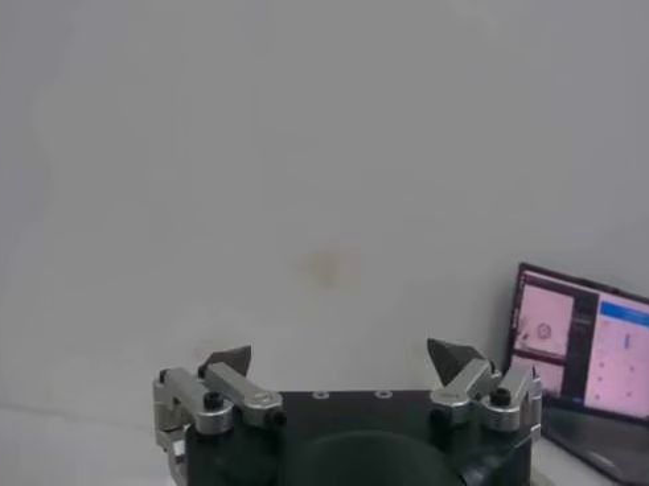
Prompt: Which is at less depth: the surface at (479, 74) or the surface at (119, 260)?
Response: the surface at (119, 260)

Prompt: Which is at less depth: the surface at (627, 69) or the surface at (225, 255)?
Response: the surface at (225, 255)

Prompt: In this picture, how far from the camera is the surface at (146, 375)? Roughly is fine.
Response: 68cm

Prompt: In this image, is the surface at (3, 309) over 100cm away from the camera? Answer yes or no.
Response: no

